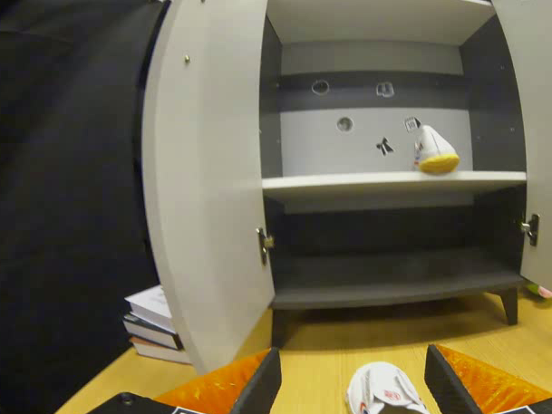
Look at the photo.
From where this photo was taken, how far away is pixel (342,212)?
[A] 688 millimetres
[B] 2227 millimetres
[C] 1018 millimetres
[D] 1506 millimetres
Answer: [A]
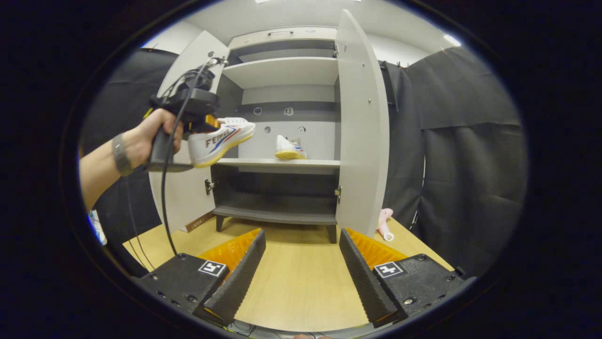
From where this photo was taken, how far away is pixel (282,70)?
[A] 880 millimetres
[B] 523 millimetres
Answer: [B]
